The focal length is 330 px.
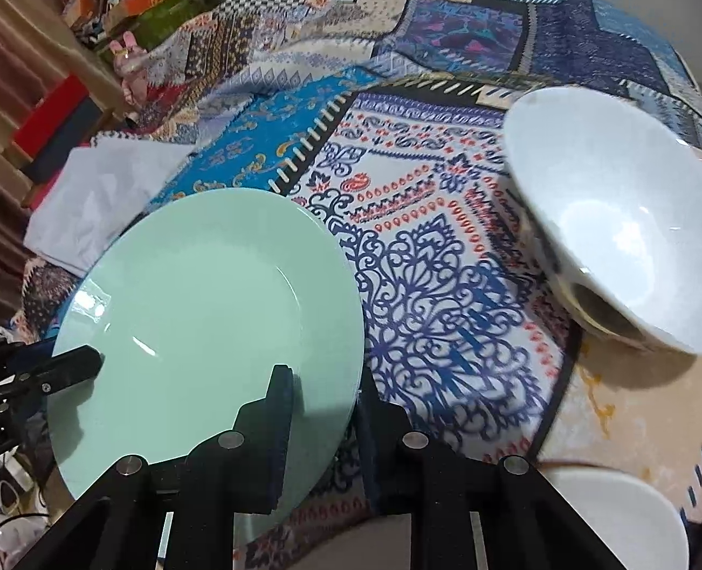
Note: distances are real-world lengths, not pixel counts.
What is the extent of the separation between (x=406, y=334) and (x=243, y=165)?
0.160m

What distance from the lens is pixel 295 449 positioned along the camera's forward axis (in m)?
0.109

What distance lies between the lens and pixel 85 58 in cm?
84.2

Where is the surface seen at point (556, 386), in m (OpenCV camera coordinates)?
(0.079, 0.037, 0.105)

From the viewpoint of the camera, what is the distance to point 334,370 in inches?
4.71

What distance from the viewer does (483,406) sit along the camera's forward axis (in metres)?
0.111

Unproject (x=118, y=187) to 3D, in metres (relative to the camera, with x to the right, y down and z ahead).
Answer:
(-0.395, -0.175, 0.458)

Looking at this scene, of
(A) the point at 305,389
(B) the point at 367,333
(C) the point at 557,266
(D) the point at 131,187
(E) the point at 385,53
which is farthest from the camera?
(D) the point at 131,187

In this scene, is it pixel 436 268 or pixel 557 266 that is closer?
pixel 557 266

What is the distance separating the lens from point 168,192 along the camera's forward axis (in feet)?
0.746

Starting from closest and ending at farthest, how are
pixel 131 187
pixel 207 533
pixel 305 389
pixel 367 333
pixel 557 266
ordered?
1. pixel 207 533
2. pixel 557 266
3. pixel 305 389
4. pixel 367 333
5. pixel 131 187

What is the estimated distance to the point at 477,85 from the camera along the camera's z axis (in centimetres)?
19.7

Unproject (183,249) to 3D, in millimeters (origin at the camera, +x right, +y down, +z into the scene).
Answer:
(-90, -20, 165)

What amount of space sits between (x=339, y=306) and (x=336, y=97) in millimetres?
180

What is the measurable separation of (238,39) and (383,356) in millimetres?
803

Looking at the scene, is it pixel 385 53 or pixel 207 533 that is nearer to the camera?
pixel 207 533

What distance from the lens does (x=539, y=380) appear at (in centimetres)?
10.8

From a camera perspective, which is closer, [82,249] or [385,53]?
[385,53]

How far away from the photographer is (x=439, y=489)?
61 mm

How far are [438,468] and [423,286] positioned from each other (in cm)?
8.9

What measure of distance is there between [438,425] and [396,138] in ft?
0.543

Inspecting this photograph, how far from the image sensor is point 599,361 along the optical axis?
0.104m

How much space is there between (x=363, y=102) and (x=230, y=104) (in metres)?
0.287
